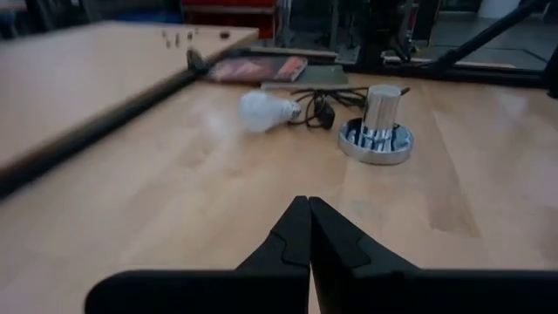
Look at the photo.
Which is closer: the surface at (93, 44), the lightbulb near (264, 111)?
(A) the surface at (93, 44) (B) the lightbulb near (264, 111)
(B)
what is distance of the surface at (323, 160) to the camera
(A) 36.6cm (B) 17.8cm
(A)
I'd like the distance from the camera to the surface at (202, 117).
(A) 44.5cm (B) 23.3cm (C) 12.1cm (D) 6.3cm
(A)
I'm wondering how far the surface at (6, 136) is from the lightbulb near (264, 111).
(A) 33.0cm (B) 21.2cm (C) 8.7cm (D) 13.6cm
(A)
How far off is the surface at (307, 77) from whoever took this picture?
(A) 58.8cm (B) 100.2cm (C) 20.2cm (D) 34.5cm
(A)
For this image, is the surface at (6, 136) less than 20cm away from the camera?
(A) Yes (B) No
(B)
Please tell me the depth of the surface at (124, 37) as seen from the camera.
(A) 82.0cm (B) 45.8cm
(A)
